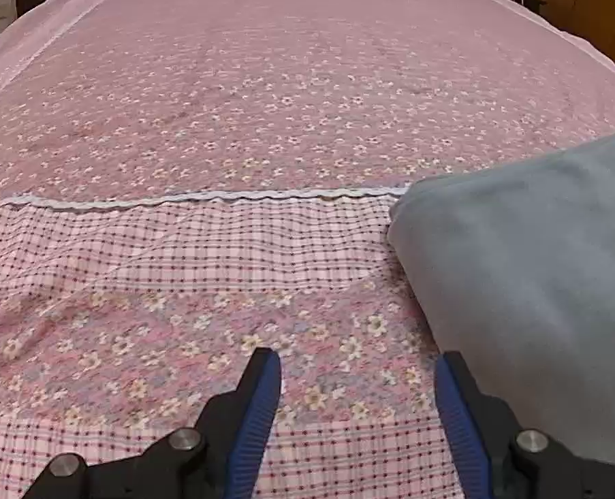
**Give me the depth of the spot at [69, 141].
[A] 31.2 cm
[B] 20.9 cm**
[A]

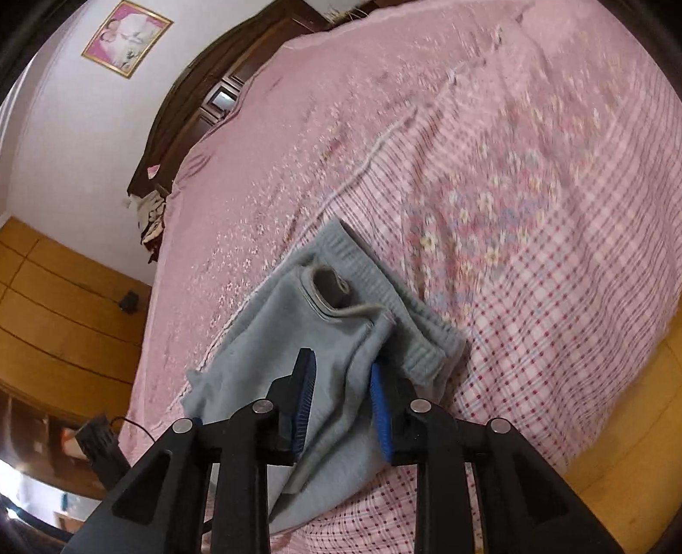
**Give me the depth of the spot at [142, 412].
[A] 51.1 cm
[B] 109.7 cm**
[A]

